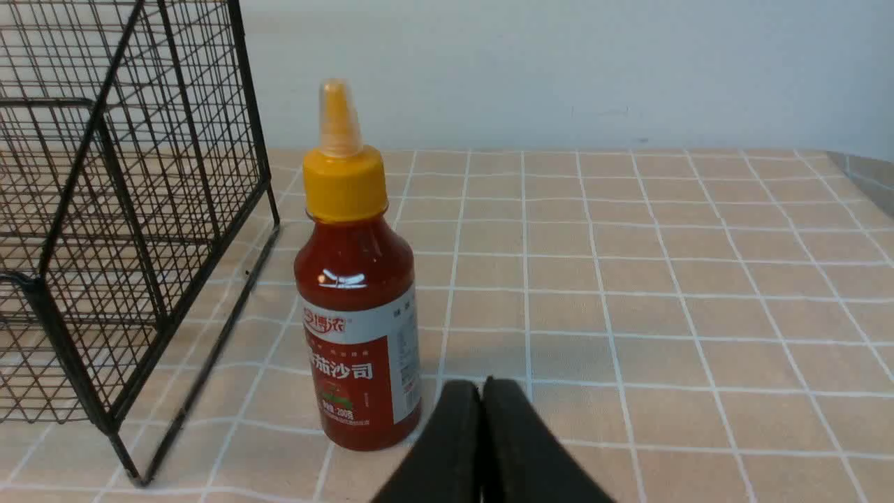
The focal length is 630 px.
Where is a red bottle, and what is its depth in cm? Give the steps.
Location: (360, 315)
Edges: (294, 269), (414, 262)
Size in the image = sqrt((414 - 294)^2 + (269 - 262)^2) = 120 px
Physical size ≈ 5.2 cm
Depth = focal length * physical size / size in the image = 630 * 5.2 / 120 = 27.3 cm
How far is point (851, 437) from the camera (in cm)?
33.6
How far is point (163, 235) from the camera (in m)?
0.480
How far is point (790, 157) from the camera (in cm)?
58.5
